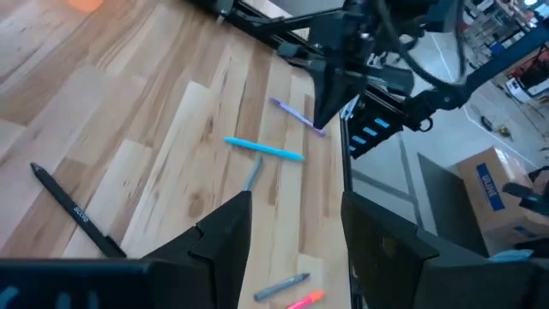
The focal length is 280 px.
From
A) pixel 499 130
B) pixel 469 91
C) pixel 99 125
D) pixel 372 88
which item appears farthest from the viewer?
pixel 499 130

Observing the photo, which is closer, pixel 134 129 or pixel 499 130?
pixel 134 129

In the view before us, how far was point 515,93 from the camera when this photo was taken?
5.01 metres

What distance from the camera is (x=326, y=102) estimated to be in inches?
14.55

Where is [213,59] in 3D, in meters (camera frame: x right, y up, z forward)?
(-0.114, 0.175, 0.499)

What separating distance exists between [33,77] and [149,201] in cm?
20.0

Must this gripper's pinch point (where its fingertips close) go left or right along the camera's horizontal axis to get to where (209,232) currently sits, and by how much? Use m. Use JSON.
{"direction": "left", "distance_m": 0.027}

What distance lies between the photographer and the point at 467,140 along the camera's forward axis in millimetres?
3321

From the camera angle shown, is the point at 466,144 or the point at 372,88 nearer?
the point at 372,88

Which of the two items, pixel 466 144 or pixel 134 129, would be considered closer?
pixel 134 129

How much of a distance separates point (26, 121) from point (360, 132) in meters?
0.71

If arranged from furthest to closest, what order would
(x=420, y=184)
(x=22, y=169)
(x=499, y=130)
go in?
(x=499, y=130) → (x=420, y=184) → (x=22, y=169)

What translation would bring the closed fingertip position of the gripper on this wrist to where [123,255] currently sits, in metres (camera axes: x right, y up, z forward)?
(-0.166, -0.081, 0.172)

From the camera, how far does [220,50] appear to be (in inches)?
20.62

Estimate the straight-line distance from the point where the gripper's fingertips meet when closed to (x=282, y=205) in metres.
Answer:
0.32

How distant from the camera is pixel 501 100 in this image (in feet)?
16.59

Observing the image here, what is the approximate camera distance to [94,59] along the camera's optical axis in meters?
0.38

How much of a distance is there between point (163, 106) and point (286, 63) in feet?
1.05

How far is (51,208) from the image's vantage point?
27.3 centimetres

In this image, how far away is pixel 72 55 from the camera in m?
0.36

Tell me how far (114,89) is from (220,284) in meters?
0.39

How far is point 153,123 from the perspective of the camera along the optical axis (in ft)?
1.24

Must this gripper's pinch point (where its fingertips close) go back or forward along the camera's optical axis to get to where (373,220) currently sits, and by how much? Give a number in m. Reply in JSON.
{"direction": "back", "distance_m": 0.029}

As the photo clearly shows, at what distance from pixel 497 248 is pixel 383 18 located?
2934mm

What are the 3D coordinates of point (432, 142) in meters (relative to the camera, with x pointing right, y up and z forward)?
(1.588, 0.143, 2.804)

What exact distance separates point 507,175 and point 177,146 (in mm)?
2968

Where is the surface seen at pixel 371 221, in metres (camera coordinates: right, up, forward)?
(0.028, -0.019, 0.082)
